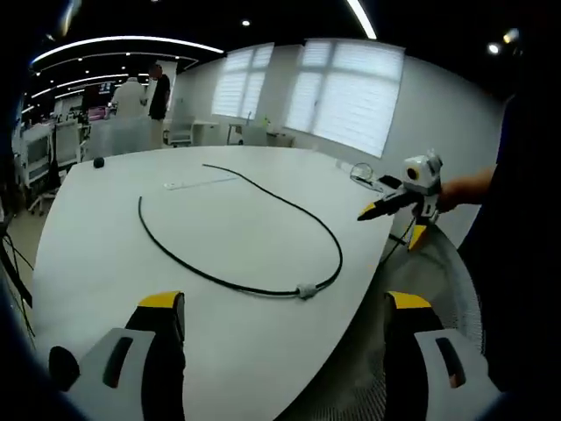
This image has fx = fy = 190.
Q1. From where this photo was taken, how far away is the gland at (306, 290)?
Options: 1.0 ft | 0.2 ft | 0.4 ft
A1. 1.0 ft

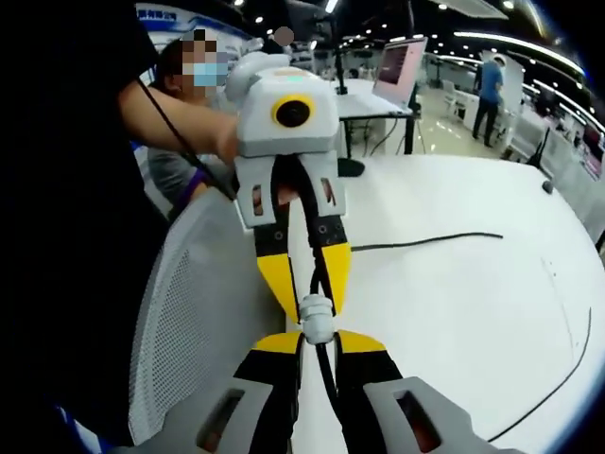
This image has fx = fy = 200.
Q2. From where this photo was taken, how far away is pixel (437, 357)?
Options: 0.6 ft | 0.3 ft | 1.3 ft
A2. 0.6 ft

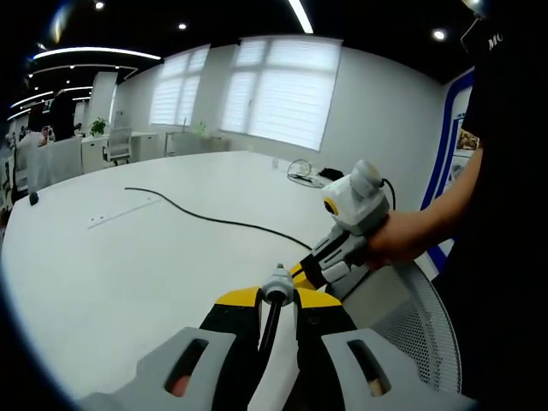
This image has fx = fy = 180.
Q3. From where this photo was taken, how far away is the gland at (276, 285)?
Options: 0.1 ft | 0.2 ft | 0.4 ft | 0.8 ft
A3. 0.4 ft

